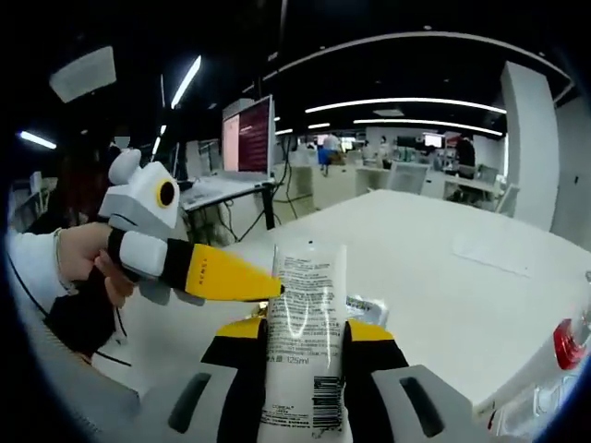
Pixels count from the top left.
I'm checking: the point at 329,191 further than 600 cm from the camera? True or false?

False.

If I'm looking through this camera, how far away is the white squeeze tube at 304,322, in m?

About 0.096 m.

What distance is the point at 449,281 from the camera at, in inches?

About 10.7 in.

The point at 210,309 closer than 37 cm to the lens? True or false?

True.

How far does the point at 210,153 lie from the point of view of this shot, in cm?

About 444.5 cm.

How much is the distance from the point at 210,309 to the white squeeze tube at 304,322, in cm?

About 23.0 cm.

